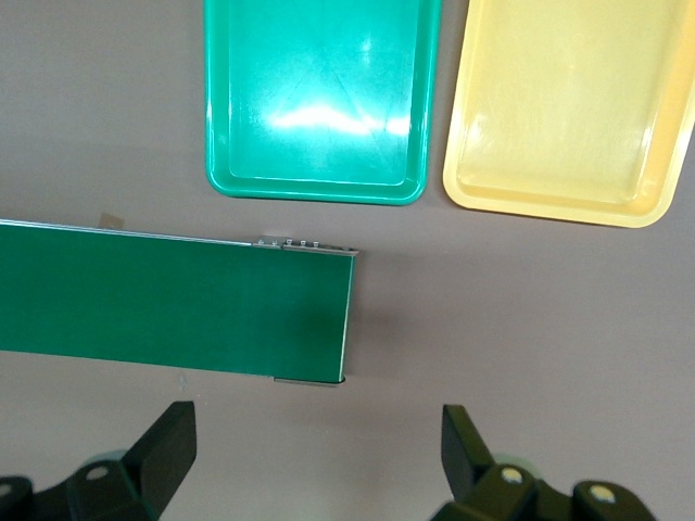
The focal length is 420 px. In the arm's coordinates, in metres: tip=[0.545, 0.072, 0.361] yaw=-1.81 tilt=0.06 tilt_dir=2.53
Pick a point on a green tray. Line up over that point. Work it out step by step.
Green tray: at (321, 84)
Going straight down, the gripper lands at: (343, 269)
Error right in the image ~ -0.024 m
Error up in the image ~ 0.205 m
Image right, in the arm's axes = (cos(yaw), sin(yaw)) = (cos(-1.81), sin(-1.81)) = (-0.237, -0.972)
Image up, in the arm's axes = (-sin(yaw), cos(yaw)) = (0.972, -0.237)
Move = error right * image right + error up * image up = -0.024 * (-0.237, -0.972) + 0.205 * (0.972, -0.237) = (0.205, -0.025) m
Goal = tip + move = (0.545, 0.072) + (0.205, -0.025) = (0.750, 0.047) m
Distance to move = sqrt(0.205**2 + (-0.025)**2) = 0.207 m
Lined up before moving (within 0.02 m)? 0.207 >= 0.02, so no
